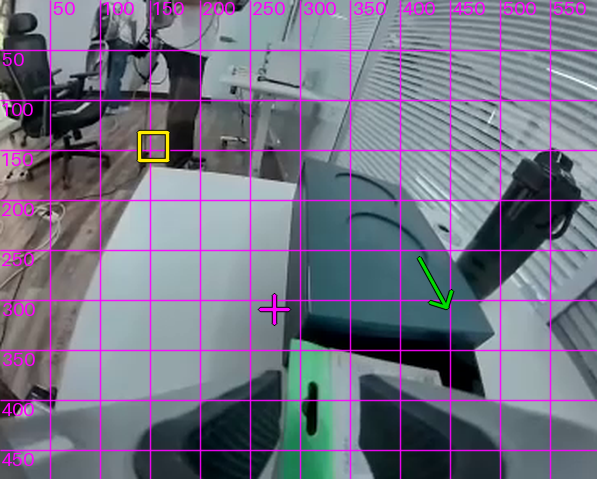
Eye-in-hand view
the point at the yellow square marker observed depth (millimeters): 2069
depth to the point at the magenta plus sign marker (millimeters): 209
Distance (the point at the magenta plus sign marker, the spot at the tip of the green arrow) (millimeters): 140
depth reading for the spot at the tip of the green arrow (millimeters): 158
